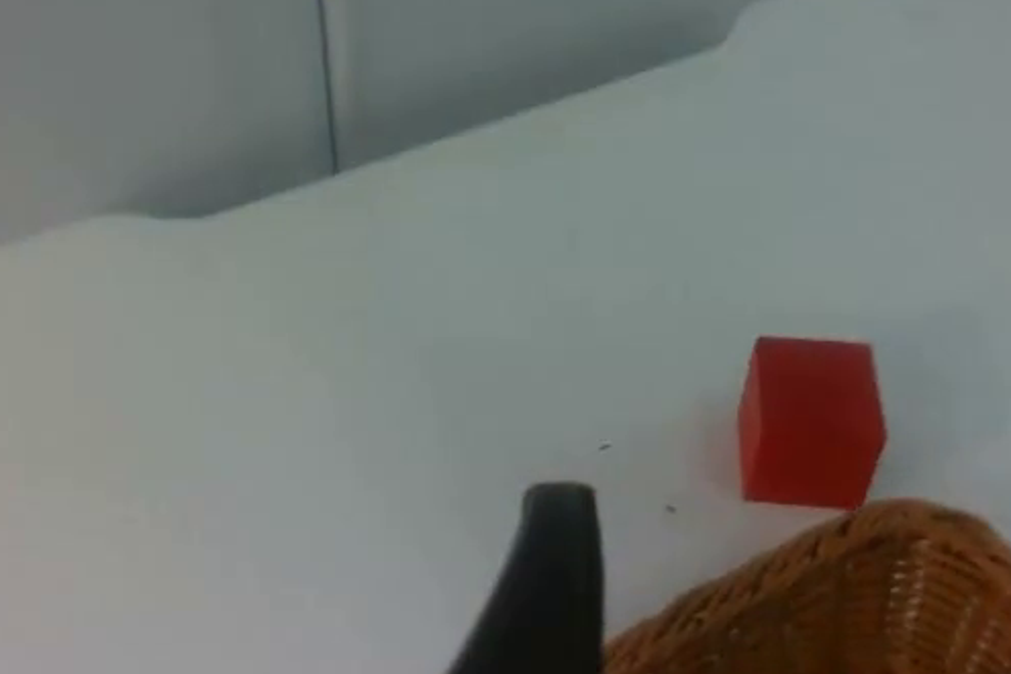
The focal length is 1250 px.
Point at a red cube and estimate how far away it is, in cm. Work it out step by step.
Location: (811, 419)
Endpoints: (805, 505), (818, 340)
Size in the image = sqrt((818 - 805)^2 + (505 - 340)^2) = 166 px
Real size ≈ 6.8 cm
Depth = focal length * real size / size in the image = 1250 * 6.8 / 166 = 51.2 cm
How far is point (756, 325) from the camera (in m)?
0.61
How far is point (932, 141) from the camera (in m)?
0.72
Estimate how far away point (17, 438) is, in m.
0.55
